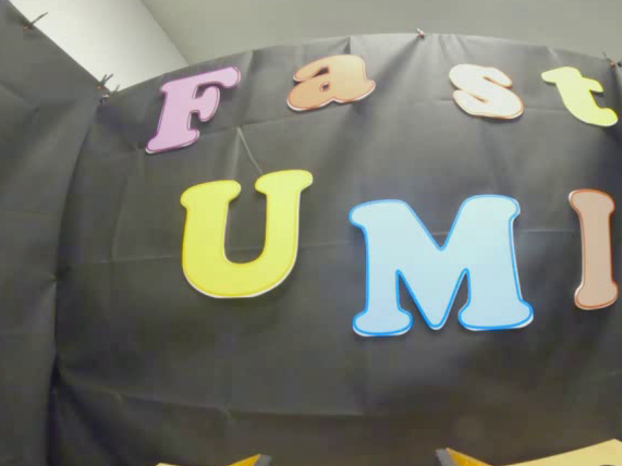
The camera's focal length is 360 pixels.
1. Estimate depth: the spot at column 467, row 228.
~73.8 centimeters
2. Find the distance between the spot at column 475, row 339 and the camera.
~65.6 centimeters
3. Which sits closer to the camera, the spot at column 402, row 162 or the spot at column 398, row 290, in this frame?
the spot at column 398, row 290
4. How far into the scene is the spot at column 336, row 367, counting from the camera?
~70.7 centimeters
